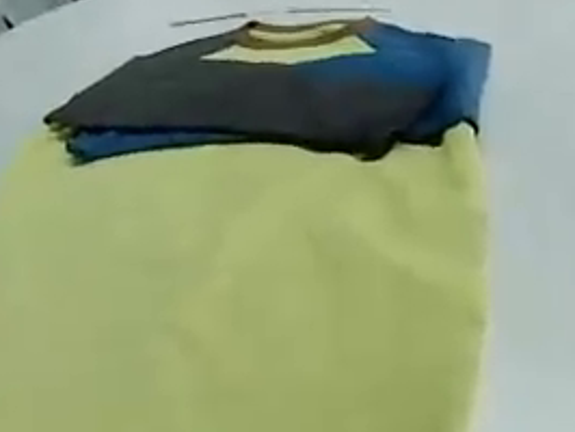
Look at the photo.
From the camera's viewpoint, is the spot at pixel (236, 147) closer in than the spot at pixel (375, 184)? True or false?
False.
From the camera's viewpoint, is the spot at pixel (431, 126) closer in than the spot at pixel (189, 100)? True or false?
True.
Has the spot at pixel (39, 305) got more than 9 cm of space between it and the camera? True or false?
True.
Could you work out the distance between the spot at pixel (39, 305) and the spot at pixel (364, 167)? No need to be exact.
About 18 cm.
